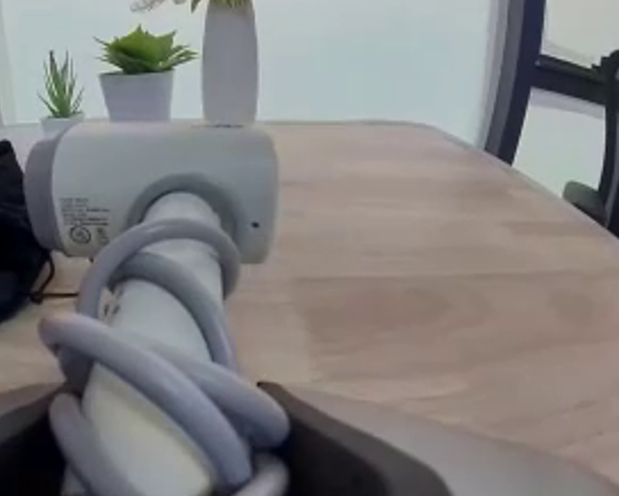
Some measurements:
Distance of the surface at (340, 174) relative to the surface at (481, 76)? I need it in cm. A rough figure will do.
95cm.
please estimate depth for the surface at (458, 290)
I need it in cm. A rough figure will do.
24cm.
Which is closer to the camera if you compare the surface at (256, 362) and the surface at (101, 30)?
The surface at (256, 362).
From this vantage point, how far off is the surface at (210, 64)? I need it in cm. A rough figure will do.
38cm.
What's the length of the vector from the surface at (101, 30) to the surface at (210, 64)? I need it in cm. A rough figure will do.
70cm.
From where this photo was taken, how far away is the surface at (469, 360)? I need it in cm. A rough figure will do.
19cm.
